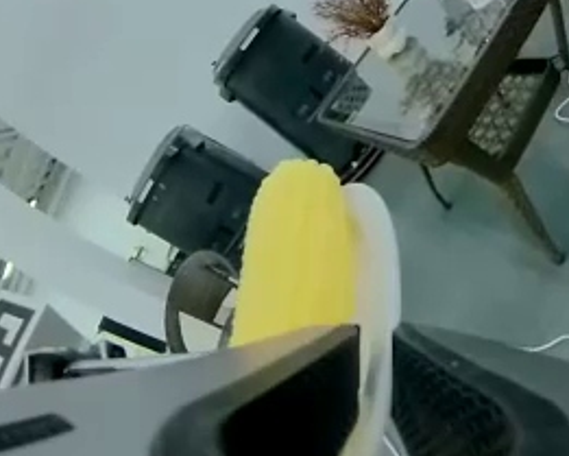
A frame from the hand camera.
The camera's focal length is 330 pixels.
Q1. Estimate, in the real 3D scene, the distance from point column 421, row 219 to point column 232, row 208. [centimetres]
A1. Roughly 98 centimetres in a straight line.

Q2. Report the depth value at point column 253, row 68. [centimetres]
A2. That's 160 centimetres.

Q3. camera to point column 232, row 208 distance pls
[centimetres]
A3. It's 180 centimetres away.

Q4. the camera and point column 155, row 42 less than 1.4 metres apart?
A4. nope

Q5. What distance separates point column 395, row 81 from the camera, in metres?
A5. Roughly 0.70 metres from the viewpoint.

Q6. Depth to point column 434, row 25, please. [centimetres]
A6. Roughly 66 centimetres from the viewpoint.

